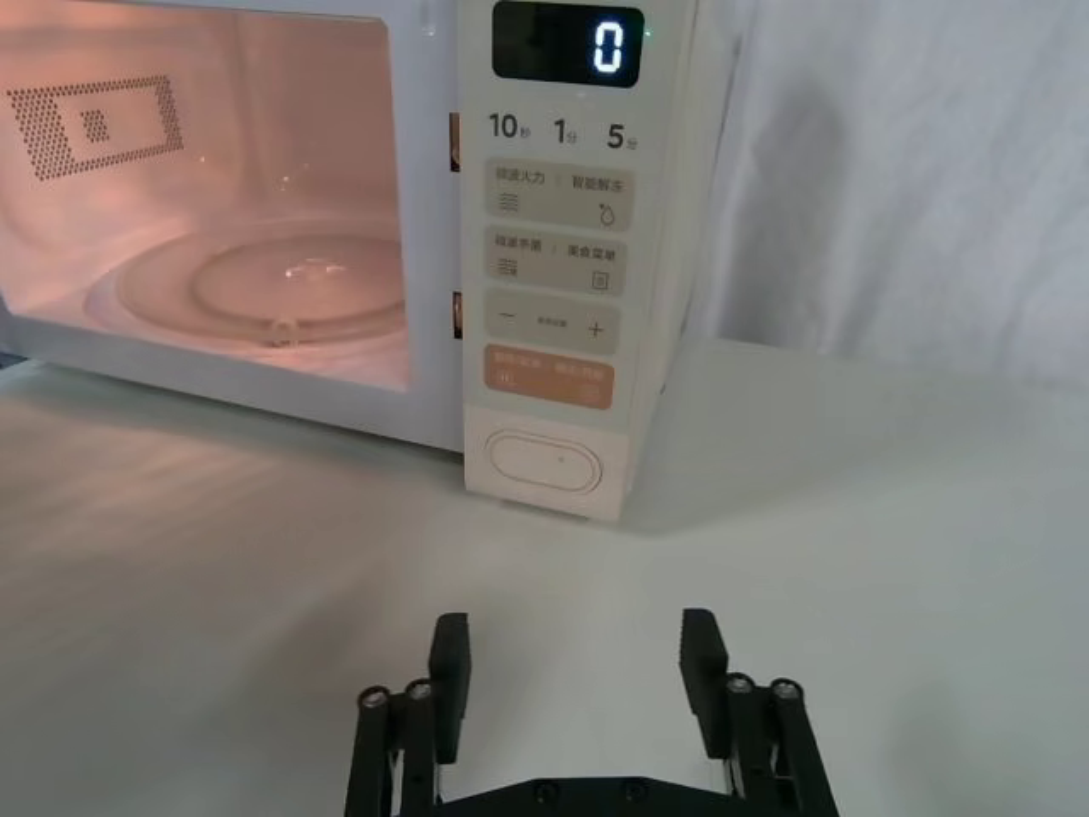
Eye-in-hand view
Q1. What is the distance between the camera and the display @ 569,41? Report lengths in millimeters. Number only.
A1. 225

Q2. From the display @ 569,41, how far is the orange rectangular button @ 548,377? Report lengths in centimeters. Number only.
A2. 13.0

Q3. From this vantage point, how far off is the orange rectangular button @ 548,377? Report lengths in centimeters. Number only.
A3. 29.5

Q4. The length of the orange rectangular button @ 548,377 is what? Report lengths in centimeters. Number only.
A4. 5.8

